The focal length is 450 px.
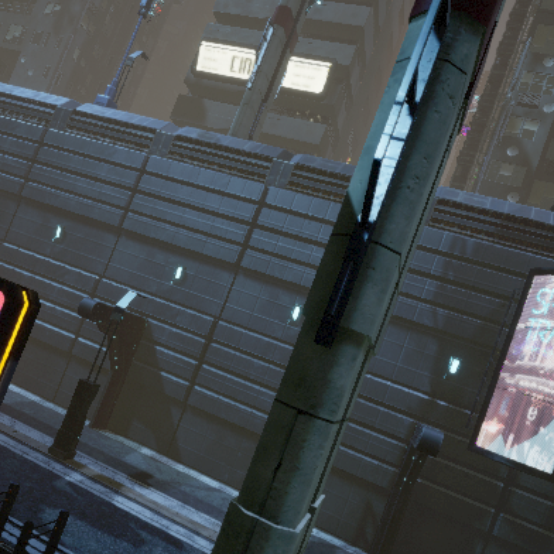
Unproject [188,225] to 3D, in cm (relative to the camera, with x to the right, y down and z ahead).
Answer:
(-380, -207, 1990)

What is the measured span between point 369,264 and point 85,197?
20081 mm

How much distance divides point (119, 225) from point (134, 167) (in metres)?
2.75

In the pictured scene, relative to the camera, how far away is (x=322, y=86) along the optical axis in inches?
1315

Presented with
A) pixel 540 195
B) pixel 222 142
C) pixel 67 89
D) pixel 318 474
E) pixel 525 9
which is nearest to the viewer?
pixel 318 474

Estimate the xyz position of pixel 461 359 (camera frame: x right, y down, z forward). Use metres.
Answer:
(6.54, 3.00, 15.78)

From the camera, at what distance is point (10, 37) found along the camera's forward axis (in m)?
46.9

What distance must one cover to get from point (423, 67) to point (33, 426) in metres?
16.4

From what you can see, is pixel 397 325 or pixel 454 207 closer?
pixel 397 325

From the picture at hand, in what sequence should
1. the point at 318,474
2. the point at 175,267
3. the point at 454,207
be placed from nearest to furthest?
the point at 318,474
the point at 454,207
the point at 175,267

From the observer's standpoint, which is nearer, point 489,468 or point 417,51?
point 417,51

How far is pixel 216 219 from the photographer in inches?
773

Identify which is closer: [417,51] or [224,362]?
[417,51]

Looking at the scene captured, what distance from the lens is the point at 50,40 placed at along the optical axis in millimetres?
45355

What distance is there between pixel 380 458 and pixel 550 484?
17.9 ft

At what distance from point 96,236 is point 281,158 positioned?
9.09 metres

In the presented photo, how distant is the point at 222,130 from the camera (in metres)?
35.2

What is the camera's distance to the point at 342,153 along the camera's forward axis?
39.6 m

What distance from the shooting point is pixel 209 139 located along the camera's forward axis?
2161 cm

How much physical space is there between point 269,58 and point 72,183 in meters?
11.6

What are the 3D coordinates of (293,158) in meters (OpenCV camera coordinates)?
(0.70, -5.00, 20.76)

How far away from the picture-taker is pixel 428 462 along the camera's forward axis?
1503 centimetres

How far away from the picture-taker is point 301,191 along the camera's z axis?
19562 mm
